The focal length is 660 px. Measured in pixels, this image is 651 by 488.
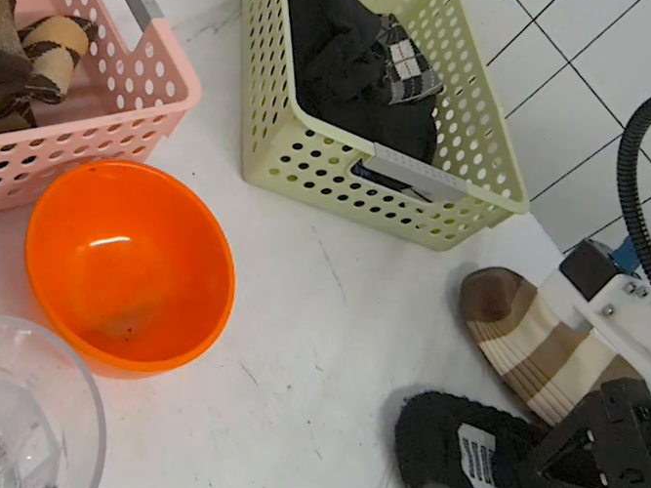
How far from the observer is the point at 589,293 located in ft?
1.402

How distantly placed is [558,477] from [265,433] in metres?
0.175

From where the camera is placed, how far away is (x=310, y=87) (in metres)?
0.493

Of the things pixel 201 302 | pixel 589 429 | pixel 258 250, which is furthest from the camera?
pixel 258 250

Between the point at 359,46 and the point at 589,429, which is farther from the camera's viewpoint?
the point at 359,46

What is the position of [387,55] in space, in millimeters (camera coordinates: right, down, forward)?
(52, -153, 563)

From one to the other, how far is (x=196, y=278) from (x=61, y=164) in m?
0.095

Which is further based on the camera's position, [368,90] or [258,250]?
[368,90]

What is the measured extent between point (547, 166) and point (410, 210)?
11.06 inches

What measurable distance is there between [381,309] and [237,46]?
0.766 ft

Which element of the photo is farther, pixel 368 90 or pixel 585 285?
pixel 368 90

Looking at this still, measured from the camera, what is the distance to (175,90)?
0.370 m

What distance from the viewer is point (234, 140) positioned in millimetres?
485

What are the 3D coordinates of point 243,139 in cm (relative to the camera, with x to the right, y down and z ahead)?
(-6.1, -7.4, 48.0)

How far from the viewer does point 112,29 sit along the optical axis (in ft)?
1.302

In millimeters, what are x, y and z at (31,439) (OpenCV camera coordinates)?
(-126, 78, 277)

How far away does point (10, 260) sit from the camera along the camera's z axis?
0.340 m

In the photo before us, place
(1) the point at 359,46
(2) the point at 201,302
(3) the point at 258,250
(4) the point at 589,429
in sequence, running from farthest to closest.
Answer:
1. (1) the point at 359,46
2. (3) the point at 258,250
3. (4) the point at 589,429
4. (2) the point at 201,302

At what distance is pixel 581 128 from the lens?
0.698 meters

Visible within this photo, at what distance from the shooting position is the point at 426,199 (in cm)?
50.1

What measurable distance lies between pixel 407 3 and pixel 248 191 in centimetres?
33.0

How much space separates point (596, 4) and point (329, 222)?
35.7 centimetres

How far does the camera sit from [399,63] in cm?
56.7
